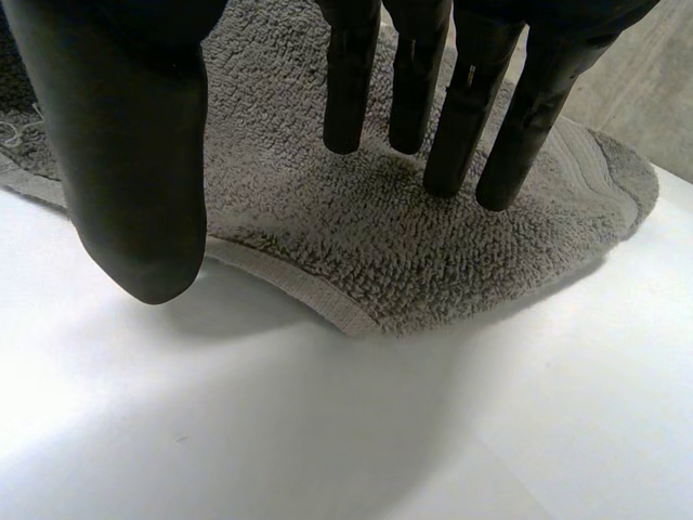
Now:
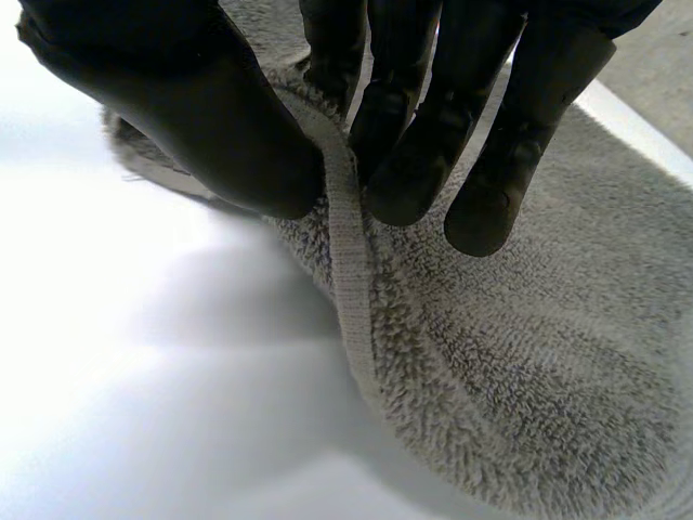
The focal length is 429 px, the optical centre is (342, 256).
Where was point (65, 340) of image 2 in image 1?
out of view
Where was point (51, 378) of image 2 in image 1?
out of view
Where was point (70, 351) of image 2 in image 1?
out of view
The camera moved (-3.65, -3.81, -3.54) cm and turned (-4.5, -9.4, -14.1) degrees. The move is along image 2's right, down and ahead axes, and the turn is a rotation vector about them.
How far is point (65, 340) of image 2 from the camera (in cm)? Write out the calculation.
Same point in image 1: out of view, so can't triangulate
Depth ≈ 13.7 cm
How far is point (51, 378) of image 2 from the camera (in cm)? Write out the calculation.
Same point in image 1: out of view, so can't triangulate
Depth ≈ 13.0 cm
